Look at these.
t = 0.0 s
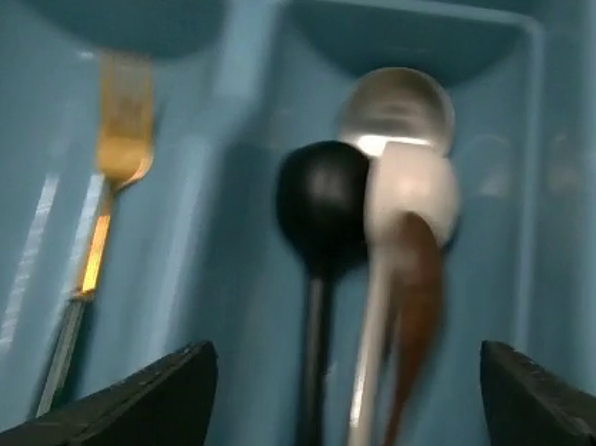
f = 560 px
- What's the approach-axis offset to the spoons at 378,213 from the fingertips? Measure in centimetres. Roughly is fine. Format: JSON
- {"answer_cm": 7}
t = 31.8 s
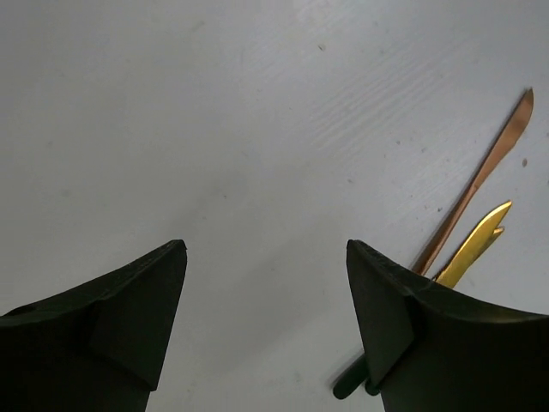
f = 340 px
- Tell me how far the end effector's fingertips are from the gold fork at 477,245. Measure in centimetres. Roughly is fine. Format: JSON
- {"answer_cm": 20}
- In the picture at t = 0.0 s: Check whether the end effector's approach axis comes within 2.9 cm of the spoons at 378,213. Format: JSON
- {"answer": true}
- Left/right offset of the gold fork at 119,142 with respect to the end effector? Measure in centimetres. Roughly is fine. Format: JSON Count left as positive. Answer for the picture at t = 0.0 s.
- {"left_cm": 10}
